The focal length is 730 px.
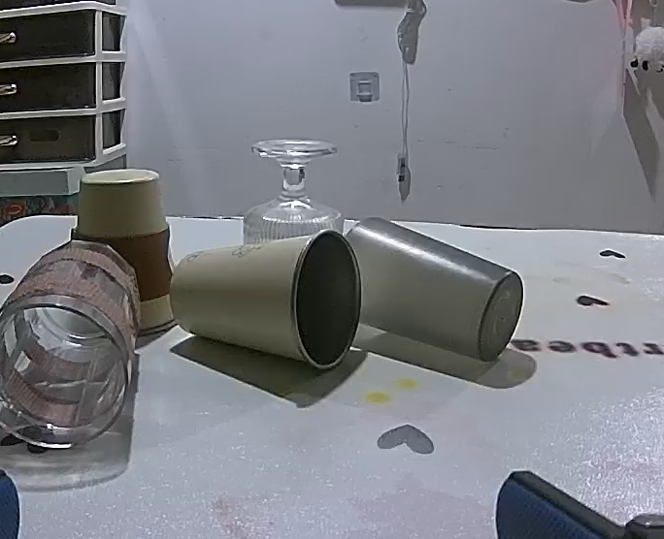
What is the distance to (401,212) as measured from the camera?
4.587ft

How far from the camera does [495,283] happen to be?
425 millimetres

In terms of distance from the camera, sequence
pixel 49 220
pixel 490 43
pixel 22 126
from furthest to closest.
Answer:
1. pixel 490 43
2. pixel 22 126
3. pixel 49 220

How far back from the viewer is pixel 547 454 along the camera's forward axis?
341mm

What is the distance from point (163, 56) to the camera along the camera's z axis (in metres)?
1.324

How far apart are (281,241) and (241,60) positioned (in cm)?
99.1

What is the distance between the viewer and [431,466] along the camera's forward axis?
0.331 meters

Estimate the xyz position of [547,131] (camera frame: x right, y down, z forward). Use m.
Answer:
(0.420, -0.268, 1.344)

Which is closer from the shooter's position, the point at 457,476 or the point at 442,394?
the point at 457,476

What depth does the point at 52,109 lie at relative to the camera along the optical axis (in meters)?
1.140

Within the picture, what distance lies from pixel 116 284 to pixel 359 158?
3.383ft

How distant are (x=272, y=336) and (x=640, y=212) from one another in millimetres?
1182

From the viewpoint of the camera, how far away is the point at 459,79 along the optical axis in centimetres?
132.6

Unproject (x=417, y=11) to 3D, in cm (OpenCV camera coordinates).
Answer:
(16.7, -48.2, 129.2)

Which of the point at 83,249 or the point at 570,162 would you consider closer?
the point at 83,249

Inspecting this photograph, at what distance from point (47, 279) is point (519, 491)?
28.2 centimetres

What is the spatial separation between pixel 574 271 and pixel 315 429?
0.380m

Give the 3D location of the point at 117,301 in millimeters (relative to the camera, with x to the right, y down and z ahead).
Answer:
(-111, 16, 364)

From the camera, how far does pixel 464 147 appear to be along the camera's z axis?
136.3 cm

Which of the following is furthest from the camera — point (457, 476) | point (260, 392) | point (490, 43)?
point (490, 43)

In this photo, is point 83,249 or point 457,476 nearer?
point 457,476

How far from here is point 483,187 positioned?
137.9cm

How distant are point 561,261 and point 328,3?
0.813m
